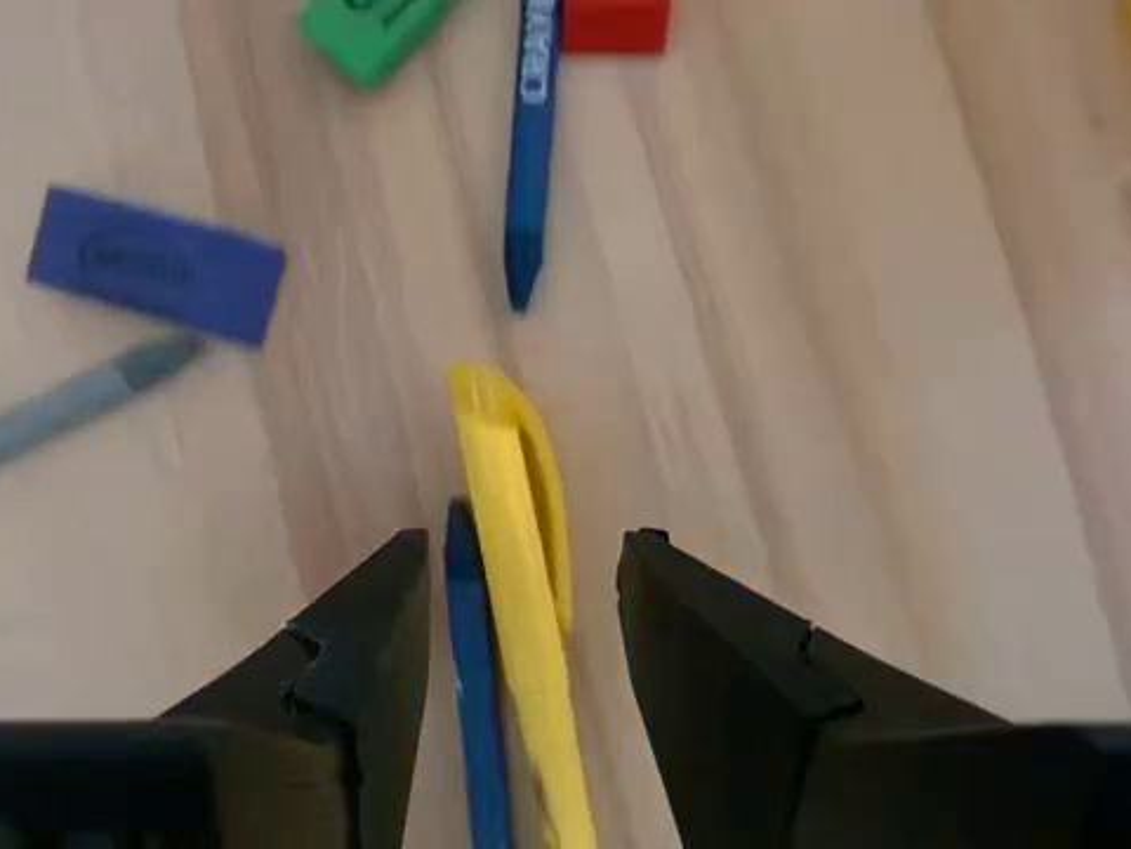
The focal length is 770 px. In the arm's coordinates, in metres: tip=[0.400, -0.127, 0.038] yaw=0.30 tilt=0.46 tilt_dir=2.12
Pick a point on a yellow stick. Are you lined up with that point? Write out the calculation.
Yellow stick: pixel (514, 543)
Where the gripper would land: (539, 547)
Offset right in the picture ~ -0.004 m
Offset up in the picture ~ 0.000 m
Picture right, in the arm's axes = (cos(yaw), sin(yaw)) = (cos(0.30), sin(0.30)) = (0.955, 0.296)
Picture up, in the arm's axes = (-sin(yaw), cos(yaw)) = (-0.296, 0.955)
Move = offset right * picture right + offset up * picture up = -0.004 * (0.955, 0.296) + 0.000 * (-0.296, 0.955) = (-0.004, -0.001) m
Goal = tip + move = (0.400, -0.127) + (-0.004, -0.001) = (0.396, -0.128) m
Distance to move = sqrt((-0.004)**2 + (-0.001)**2) = 0.004 m
Lined up (within 0.02 m)? 0.004 < 0.02, so yes
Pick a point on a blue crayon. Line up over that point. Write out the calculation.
Blue crayon: pixel (528, 154)
Where the gripper would land: (539, 547)
Offset right in the picture ~ -0.001 m
Offset up in the picture ~ 0.072 m
Picture right, in the arm's axes = (cos(yaw), sin(yaw)) = (cos(0.30), sin(0.30)) = (0.955, 0.296)
Picture up, in the arm's axes = (-sin(yaw), cos(yaw)) = (-0.296, 0.955)
Move = offset right * picture right + offset up * picture up = -0.001 * (0.955, 0.296) + 0.072 * (-0.296, 0.955) = (-0.022, 0.068) m
Goal = tip + move = (0.400, -0.127) + (-0.022, 0.068) = (0.378, -0.059) m
Distance to move = sqrt((-0.022)**2 + 0.068**2) = 0.071 m
Already lined up (within 0.02 m)? 0.071 >= 0.02, so no
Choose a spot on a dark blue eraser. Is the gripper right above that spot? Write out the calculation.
Dark blue eraser: pixel (156, 262)
Where the gripper would land: (539, 547)
Offset right in the picture ~ -0.076 m
Offset up in the picture ~ 0.055 m
Picture right, in the arm's axes = (cos(yaw), sin(yaw)) = (cos(0.30), sin(0.30)) = (0.955, 0.296)
Picture up, in the arm's axes = (-sin(yaw), cos(yaw)) = (-0.296, 0.955)
Move = offset right * picture right + offset up * picture up = -0.076 * (0.955, 0.296) + 0.055 * (-0.296, 0.955) = (-0.089, 0.030) m
Goal = tip + move = (0.400, -0.127) + (-0.089, 0.030) = (0.311, -0.097) m
Distance to move = sqrt((-0.089)**2 + 0.030**2) = 0.094 m
Lined up (within 0.02 m)? 0.094 >= 0.02, so no
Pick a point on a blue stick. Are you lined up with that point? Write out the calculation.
Blue stick: pixel (472, 673)
Where the gripper would land: (539, 547)
Offset right in the picture ~ -0.012 m
Offset up in the picture ~ -0.024 m
Picture right, in the arm's axes = (cos(yaw), sin(yaw)) = (cos(0.30), sin(0.30)) = (0.955, 0.296)
Picture up, in the arm's axes = (-sin(yaw), cos(yaw)) = (-0.296, 0.955)
Move = offset right * picture right + offset up * picture up = -0.012 * (0.955, 0.296) + (-0.024) * (-0.296, 0.955) = (-0.004, -0.026) m
Goal = tip + move = (0.400, -0.127) + (-0.004, -0.026) = (0.396, -0.153) m
Distance to move = sqrt((-0.004)**2 + (-0.026)**2) = 0.026 m
Lined up (within 0.02 m)? 0.026 >= 0.02, so no
